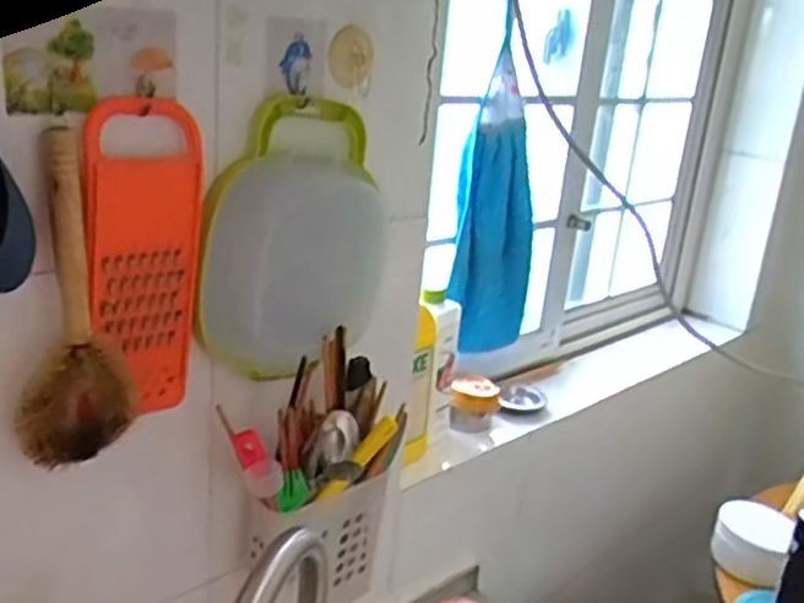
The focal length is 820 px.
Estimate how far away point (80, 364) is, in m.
0.525
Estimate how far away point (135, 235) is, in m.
0.581
